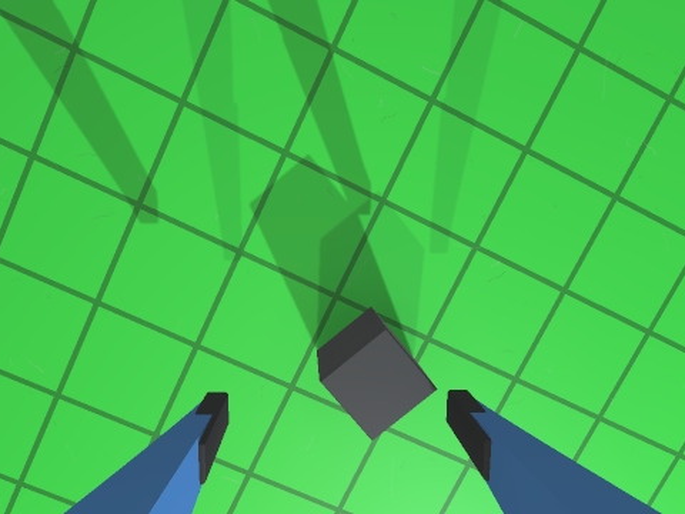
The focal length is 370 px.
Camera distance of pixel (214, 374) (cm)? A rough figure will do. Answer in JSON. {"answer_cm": 18}
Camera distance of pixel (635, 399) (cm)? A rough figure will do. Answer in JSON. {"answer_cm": 20}
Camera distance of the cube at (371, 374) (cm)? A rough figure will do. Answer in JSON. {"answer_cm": 15}
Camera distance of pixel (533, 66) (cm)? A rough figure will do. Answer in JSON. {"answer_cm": 18}
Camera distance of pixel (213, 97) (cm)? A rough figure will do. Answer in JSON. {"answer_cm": 16}
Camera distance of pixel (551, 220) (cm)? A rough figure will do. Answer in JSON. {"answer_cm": 19}
